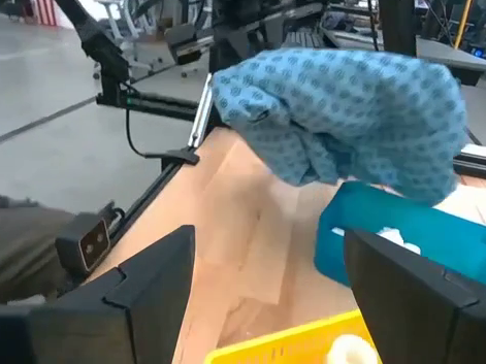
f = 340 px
Q: How far do the arm's fingertips sit from the cloth seen at column 342, row 114? No need to be exact. Use a full sentence.
A: The gap from the gripper tips to the cloth seen at column 342, row 114 is around 225mm.
Q: does the gripper need to shift left to line up with the yellow basket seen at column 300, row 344
A: nope
Q: How much does the wrist need to advance for the fingertips to be even with the yellow basket? No need to be exact. Use a full sentence.
A: Only counting the approach direction, the yellow basket is forward of the fingertip plane by 101mm.
